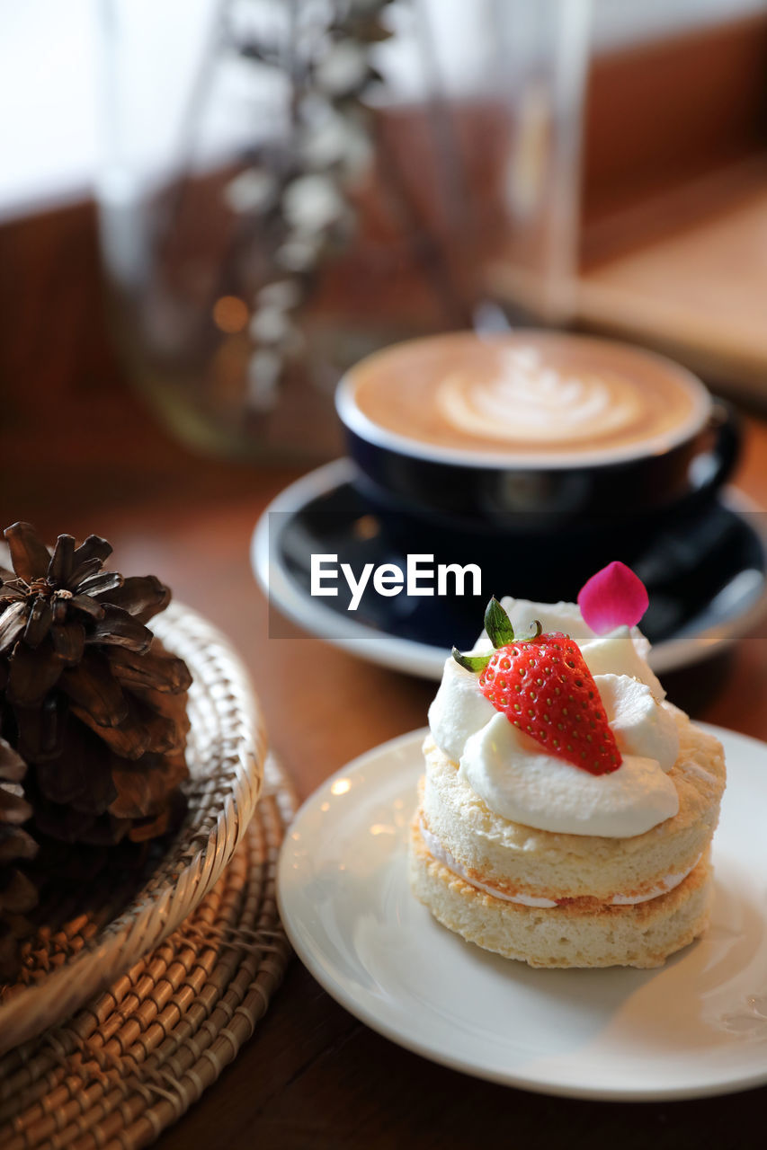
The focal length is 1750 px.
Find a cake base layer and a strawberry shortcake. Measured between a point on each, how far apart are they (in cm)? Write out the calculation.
Cake base layer: at (562, 921), depth ~ 34.2 cm
Strawberry shortcake: at (566, 791), depth ~ 33.4 cm
Difference in the image plane ~ 2.6 cm
Depth difference = 34.2 - 33.4 = 0.8 cm
Distance = sqrt(difference in the image plane**2 + depth difference**2) = sqrt(2.6**2 + 0.8**2) = 2.7 cm
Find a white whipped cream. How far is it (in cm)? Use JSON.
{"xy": [548, 774], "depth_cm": 33.8}
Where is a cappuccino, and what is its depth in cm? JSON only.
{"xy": [521, 401], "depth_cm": 51.1}
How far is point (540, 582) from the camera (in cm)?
48.3
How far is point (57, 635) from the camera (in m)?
0.35
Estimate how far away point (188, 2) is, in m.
0.56
